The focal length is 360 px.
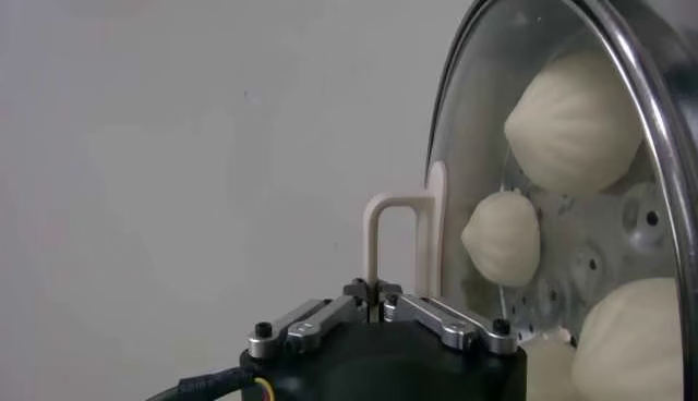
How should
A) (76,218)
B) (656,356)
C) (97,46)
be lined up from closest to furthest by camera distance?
(656,356), (97,46), (76,218)

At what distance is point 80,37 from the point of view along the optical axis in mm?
482

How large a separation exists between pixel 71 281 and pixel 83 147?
20.7cm

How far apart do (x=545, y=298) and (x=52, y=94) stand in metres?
0.646

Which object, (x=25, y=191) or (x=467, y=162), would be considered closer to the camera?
(x=467, y=162)

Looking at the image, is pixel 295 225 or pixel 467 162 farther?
pixel 295 225

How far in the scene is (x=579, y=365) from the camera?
6.67 inches

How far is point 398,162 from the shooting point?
53.9cm

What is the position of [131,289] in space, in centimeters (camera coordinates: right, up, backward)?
(-34.3, -13.2, -55.1)

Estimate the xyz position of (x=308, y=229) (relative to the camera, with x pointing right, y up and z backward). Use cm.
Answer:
(-6.8, -3.9, -55.1)

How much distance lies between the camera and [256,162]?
1.724 feet

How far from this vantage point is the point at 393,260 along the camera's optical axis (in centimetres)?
56.6

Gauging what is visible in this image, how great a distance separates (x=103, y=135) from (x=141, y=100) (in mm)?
76

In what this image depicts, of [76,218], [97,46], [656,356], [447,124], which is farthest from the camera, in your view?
[76,218]

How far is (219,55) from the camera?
1.627 feet

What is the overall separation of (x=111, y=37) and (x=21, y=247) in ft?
1.110

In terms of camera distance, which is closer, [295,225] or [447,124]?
[447,124]

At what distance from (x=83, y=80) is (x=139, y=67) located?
0.079m

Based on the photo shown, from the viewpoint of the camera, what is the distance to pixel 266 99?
510 mm

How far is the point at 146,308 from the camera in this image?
559 millimetres

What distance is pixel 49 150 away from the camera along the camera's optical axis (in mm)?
507

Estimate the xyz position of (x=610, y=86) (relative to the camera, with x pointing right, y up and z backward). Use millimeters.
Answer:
(132, 60, -181)

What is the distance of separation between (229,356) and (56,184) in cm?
36.6
